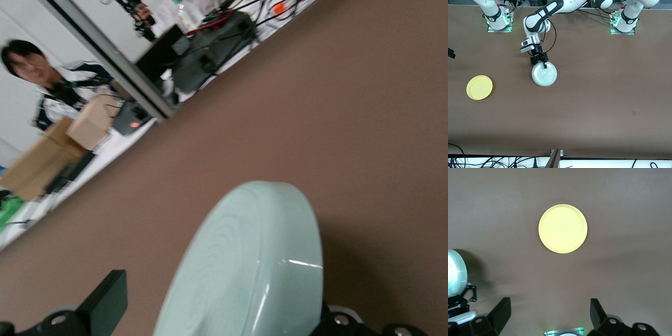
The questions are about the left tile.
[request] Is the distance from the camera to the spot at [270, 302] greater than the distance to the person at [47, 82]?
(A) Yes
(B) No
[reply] B
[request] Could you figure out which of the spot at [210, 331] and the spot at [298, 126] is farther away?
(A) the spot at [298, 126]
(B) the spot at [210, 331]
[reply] A
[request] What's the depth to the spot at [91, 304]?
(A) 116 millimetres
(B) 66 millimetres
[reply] A
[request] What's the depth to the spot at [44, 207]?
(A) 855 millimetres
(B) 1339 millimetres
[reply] A
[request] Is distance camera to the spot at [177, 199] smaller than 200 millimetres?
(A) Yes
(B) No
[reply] B
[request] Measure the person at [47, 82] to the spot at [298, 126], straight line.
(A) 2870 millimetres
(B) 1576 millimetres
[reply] B
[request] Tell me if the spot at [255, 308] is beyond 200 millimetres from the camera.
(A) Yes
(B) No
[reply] B
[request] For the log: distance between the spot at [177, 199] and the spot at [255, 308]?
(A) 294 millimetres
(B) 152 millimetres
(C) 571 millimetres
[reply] A
